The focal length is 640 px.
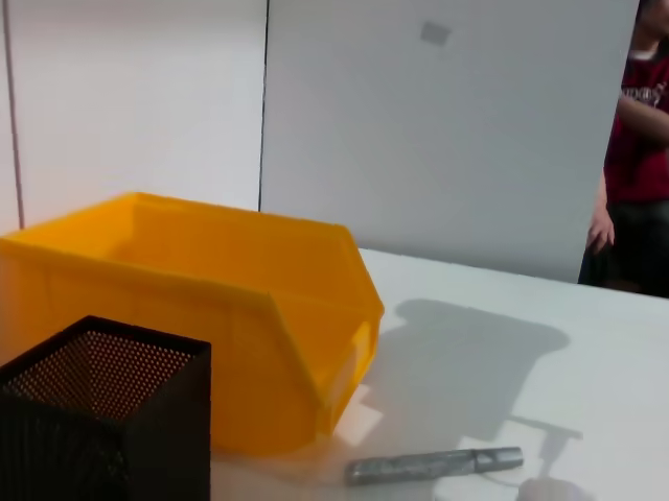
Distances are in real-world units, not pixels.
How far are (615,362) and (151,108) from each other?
0.463m

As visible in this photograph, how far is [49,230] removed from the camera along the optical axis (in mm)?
431

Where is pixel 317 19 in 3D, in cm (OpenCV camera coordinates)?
(-1.2, -27.8, 75.7)

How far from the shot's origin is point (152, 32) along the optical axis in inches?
21.80

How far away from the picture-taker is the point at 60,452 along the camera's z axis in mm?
263

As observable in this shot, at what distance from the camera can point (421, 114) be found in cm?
75.1

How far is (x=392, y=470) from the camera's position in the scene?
385 millimetres

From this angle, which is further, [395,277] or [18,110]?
[395,277]

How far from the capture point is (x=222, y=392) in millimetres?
386

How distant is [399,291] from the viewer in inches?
26.66

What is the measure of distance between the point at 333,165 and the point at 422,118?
0.409ft

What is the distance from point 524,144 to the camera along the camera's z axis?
0.729 metres

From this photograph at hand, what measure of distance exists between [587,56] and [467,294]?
284mm

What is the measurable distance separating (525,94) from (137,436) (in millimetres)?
598

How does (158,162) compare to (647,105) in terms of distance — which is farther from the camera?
(647,105)

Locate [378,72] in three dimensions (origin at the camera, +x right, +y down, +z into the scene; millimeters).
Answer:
(61, -214, 752)

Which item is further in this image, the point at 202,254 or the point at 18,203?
the point at 202,254

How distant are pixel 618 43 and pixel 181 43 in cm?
44.8

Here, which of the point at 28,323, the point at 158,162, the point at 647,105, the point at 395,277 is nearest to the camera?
the point at 28,323

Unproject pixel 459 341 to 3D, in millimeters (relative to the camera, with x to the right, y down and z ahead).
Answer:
(119, 80, 575)

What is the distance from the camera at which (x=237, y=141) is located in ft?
2.454

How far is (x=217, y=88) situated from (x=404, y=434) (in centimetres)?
42.3

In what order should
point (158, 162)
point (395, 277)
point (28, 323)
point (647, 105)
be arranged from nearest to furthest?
point (28, 323) < point (158, 162) < point (395, 277) < point (647, 105)
